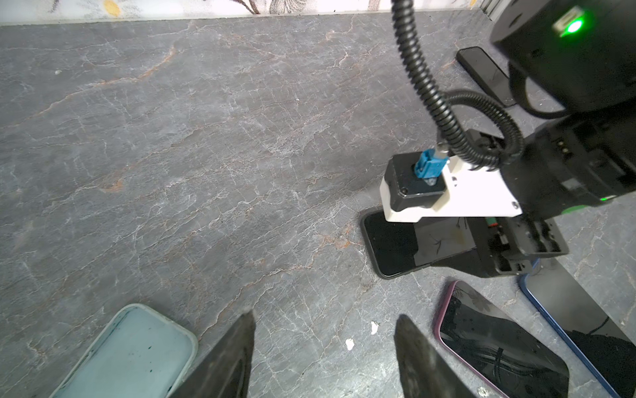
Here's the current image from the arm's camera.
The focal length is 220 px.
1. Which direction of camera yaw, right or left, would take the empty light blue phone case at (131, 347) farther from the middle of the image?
right
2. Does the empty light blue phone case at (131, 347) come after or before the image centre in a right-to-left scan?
after
